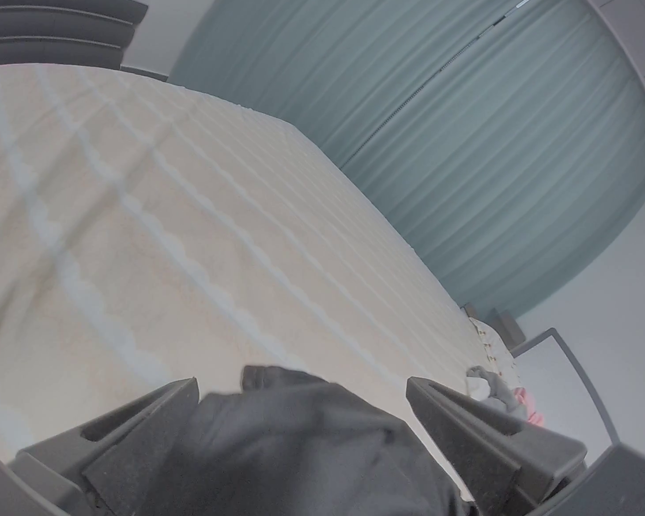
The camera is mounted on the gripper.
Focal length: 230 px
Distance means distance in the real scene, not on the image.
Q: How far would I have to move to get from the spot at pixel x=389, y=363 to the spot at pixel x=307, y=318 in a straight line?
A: About 14.6 cm, straight-line.
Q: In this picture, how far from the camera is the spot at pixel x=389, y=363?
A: Depth: 28.8 cm.
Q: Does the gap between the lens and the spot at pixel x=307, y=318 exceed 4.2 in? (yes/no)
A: yes
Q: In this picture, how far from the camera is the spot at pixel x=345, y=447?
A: Depth: 14.4 cm.
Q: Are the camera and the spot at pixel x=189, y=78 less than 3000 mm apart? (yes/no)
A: yes
